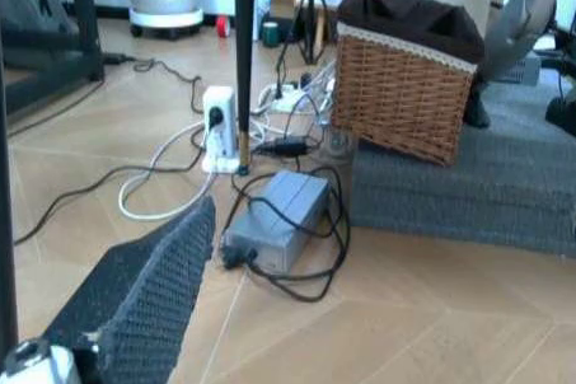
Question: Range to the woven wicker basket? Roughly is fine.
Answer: Around 90 centimeters.

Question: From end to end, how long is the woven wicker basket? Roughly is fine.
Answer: Around 28 centimeters.

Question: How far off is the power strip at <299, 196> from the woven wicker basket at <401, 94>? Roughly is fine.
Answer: Around 28 centimeters.

